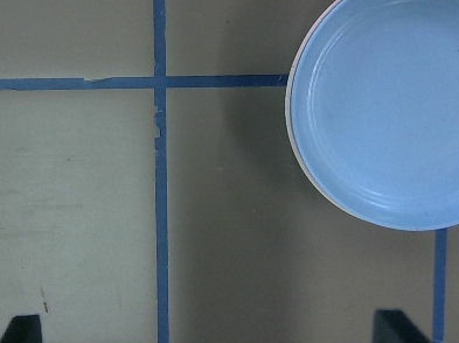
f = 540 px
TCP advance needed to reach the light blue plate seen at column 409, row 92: 12 inches
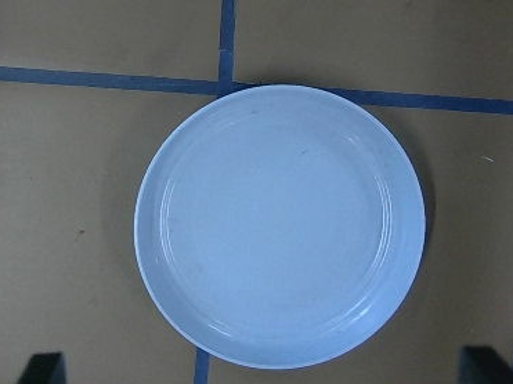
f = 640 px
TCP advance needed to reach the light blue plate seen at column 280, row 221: 12 inches
